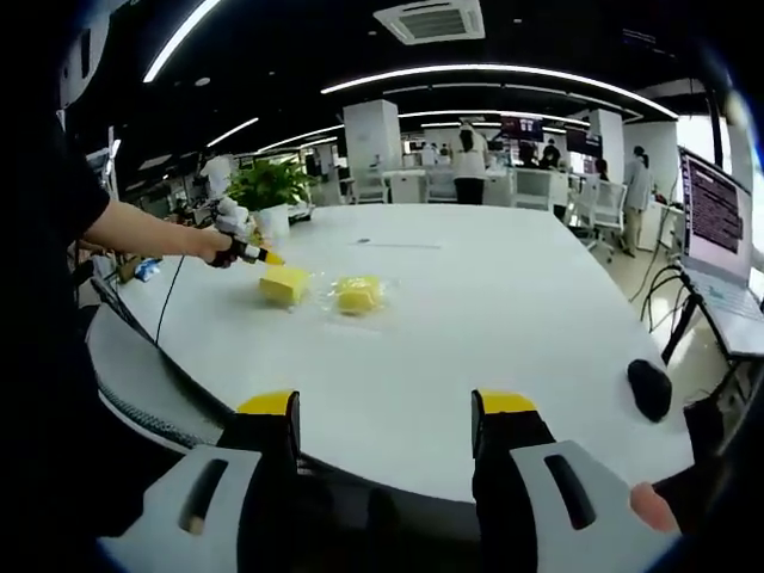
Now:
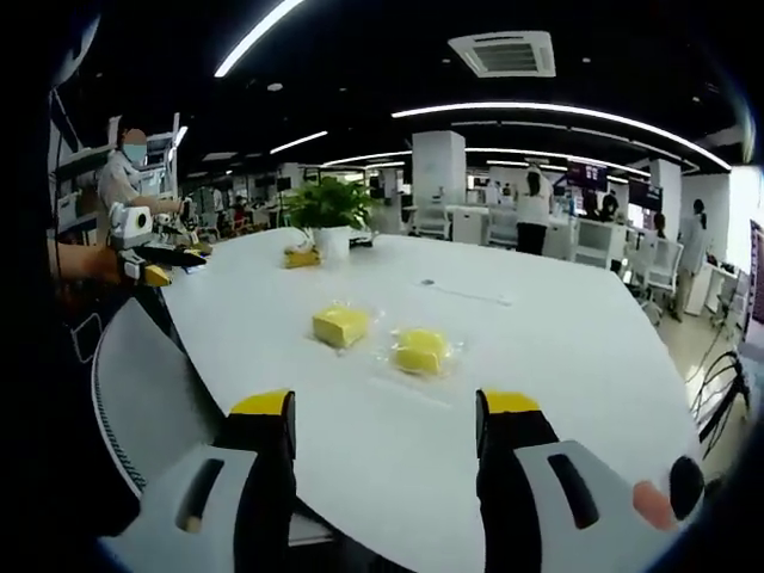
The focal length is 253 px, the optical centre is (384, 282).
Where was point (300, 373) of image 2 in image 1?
[257, 334]
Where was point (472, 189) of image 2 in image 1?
[408, 153]
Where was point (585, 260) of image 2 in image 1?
[525, 207]
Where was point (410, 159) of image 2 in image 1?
[342, 132]
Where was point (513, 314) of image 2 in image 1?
[446, 255]
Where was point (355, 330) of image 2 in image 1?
[299, 287]
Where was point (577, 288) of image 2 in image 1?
[510, 228]
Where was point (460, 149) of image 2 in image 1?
[393, 117]
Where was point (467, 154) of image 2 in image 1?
[400, 120]
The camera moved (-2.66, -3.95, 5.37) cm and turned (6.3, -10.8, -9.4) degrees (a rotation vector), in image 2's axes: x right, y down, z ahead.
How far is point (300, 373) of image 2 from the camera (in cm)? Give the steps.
Match in image 1: (257, 334)
Lens distortion: too large to triangulate
Estimated depth ≈ 36.4 cm
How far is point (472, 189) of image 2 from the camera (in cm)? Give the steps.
Match in image 1: (408, 153)
Lens distortion: too large to triangulate
Estimated depth ≈ 545.0 cm
